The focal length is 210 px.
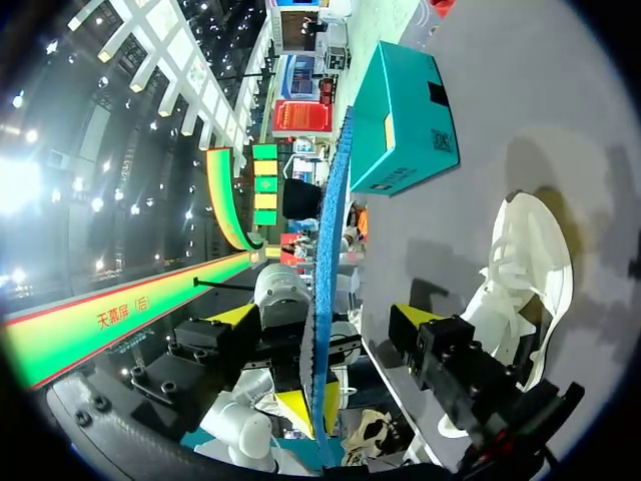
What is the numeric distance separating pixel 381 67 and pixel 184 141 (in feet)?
23.265

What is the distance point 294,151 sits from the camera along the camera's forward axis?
23.984ft

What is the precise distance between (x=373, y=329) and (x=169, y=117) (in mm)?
6887

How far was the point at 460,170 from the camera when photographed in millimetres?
324

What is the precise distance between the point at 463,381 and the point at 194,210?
7.852 meters

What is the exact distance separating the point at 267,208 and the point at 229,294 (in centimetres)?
356.2

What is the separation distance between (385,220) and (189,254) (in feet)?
24.523

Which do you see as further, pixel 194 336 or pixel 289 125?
pixel 289 125

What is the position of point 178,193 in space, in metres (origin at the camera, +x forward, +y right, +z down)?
(5.476, -4.598, -1.147)

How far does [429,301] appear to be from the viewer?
41.4cm

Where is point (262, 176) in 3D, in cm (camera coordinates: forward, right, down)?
(756.0, -232.4, -200.4)

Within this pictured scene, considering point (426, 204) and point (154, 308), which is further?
point (154, 308)

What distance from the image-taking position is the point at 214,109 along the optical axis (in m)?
6.025

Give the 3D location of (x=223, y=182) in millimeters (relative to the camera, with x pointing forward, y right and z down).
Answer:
(6846, -3602, -1693)

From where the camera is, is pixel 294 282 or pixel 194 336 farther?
pixel 294 282

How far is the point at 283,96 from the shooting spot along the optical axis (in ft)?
21.042

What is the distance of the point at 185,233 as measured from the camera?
6033 mm

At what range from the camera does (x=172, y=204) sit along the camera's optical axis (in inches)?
207.89

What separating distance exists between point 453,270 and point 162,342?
731.7 cm

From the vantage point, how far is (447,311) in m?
0.342

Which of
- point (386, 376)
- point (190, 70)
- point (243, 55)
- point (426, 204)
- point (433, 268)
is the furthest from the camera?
point (243, 55)

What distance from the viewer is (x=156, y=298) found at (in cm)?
434.8

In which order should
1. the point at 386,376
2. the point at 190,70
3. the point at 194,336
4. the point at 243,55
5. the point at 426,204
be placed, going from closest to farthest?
the point at 194,336, the point at 426,204, the point at 386,376, the point at 190,70, the point at 243,55
